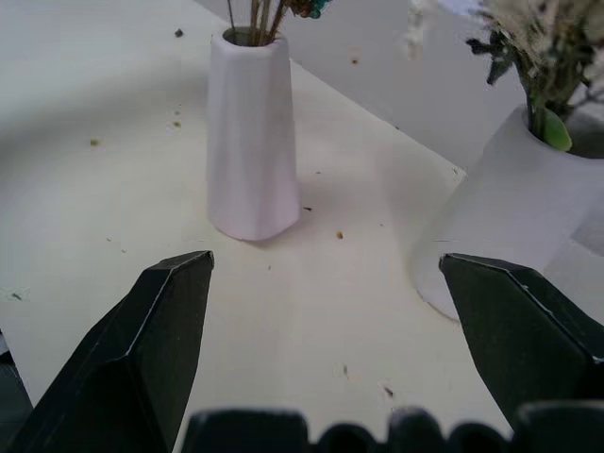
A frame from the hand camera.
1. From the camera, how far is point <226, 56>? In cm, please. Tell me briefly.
From the viewpoint of this photo, point <226, 56> is 20.7 cm away.
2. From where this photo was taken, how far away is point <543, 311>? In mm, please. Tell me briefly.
In this image, the depth of point <543, 311> is roughly 66 mm.
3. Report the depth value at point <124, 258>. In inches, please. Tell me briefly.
The z-distance from the camera to point <124, 258> is 11.0 in.
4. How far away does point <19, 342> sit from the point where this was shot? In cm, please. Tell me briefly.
From where the picture was taken, point <19, 342> is about 23.1 cm away.
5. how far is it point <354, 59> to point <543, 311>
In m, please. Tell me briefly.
Taking depth into account, point <354, 59> and point <543, 311> are 0.516 m apart.
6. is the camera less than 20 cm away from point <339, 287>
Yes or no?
no
